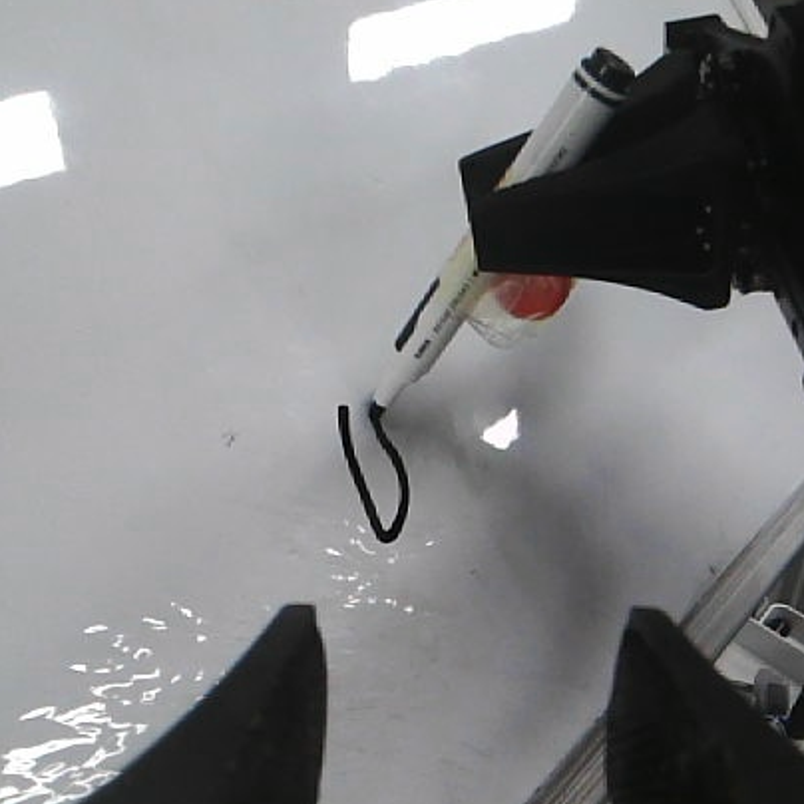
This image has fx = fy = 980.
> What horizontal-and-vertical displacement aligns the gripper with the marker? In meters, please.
0.034 right / 0.057 up
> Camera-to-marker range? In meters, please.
0.252
